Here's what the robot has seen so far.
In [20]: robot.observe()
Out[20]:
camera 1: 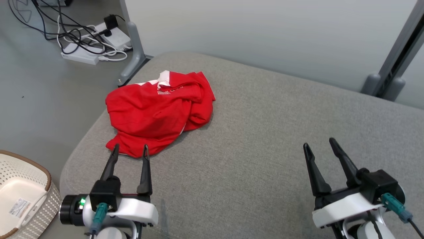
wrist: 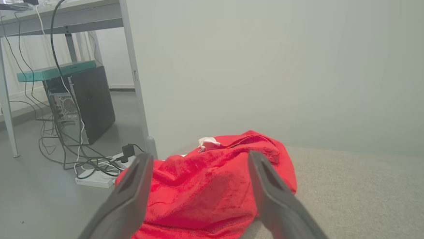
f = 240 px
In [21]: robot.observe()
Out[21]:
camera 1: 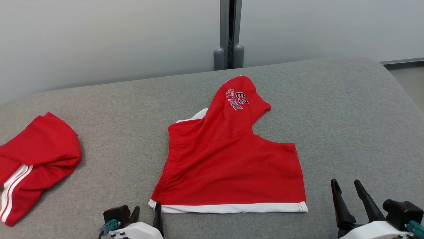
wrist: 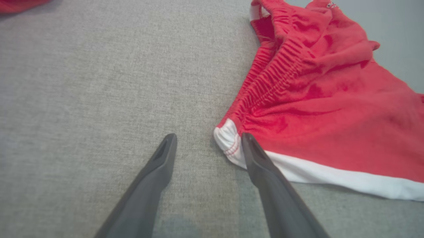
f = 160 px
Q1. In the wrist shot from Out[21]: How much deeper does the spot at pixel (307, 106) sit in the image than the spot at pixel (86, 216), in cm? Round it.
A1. 5 centimeters.

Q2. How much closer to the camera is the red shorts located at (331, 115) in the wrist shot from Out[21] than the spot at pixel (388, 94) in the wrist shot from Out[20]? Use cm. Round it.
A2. 54 centimeters.

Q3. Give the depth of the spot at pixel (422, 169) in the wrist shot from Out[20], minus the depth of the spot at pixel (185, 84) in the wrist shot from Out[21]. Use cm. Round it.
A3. 26 centimeters.

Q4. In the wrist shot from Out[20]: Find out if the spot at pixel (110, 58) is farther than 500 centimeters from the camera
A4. No.

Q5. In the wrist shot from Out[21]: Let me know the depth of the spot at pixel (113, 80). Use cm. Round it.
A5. 11 centimeters.

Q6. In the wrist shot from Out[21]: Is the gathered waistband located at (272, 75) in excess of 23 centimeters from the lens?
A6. No.

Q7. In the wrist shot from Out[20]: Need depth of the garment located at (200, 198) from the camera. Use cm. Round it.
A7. 23 centimeters.

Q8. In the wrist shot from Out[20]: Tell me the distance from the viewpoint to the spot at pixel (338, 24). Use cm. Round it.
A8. 65 centimeters.

